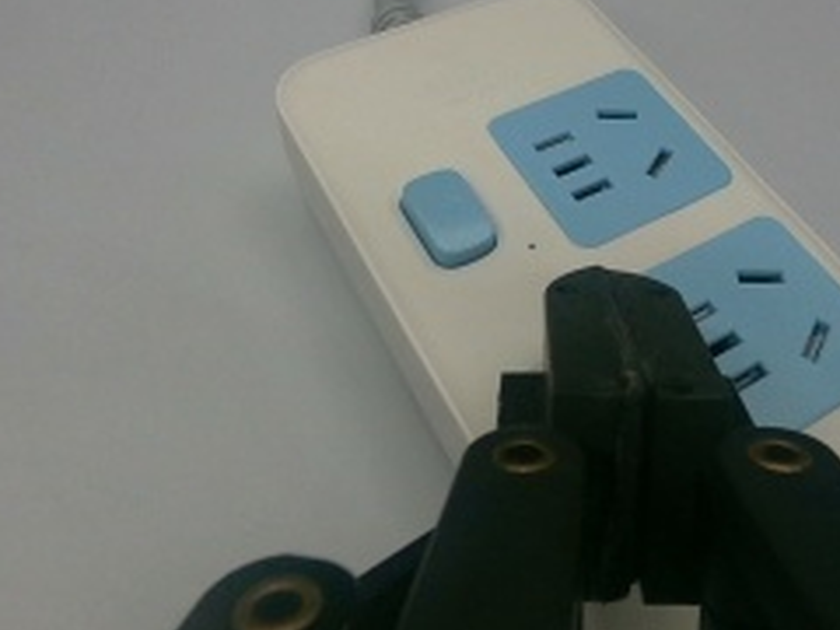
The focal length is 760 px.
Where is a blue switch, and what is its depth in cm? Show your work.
Position in the image: (442, 208)
Edge pixels: (417, 237), (477, 200)
Size in pixels = √((477 − 417)² + (237 − 200)²) = 70 px
Actual size ≈ 1.2 cm
Depth = focal length × actual size ÷ size in pixels = 760 × 1.2 ÷ 70 = 13.0 cm
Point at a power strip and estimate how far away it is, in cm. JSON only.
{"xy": [509, 162], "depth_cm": 13.5}
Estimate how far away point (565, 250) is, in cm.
12.5
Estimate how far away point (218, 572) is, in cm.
12.3
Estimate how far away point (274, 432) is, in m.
0.137
